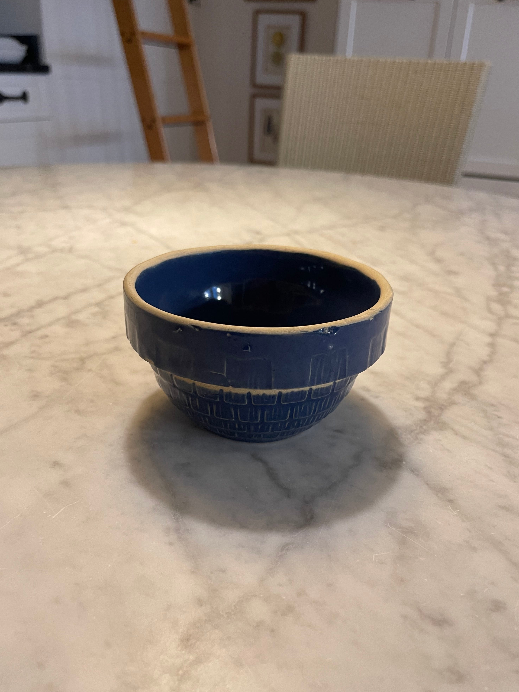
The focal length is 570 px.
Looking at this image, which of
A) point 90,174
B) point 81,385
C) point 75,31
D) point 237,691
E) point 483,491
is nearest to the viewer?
point 237,691

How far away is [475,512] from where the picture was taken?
0.30 metres

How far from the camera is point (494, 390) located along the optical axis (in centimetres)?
43

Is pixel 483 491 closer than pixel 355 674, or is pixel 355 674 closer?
pixel 355 674

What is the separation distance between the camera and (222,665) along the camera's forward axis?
8.5 inches

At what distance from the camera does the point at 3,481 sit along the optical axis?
31 centimetres

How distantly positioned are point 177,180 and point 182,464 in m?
0.88

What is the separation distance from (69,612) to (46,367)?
0.77 feet

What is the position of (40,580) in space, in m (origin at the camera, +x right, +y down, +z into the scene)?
(-0.10, 0.10, 0.25)

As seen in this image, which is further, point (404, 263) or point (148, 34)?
point (148, 34)

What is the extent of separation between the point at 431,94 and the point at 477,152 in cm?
143

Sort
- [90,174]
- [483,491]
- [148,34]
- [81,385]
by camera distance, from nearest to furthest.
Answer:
[483,491] → [81,385] → [90,174] → [148,34]

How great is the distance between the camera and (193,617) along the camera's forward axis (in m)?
0.24

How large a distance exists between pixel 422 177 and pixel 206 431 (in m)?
1.19

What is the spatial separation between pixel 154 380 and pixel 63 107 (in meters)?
2.59

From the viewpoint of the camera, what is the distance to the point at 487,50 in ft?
7.83

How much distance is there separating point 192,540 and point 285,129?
1.36m

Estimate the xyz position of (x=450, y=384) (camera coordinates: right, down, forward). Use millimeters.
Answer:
(145, 29, 434)

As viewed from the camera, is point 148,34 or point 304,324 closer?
point 304,324

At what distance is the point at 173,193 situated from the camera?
39.3 inches

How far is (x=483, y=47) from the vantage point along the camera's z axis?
7.81ft

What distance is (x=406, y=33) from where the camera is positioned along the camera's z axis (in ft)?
8.02

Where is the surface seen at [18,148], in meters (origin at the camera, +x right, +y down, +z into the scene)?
(-1.01, -0.83, 2.41)
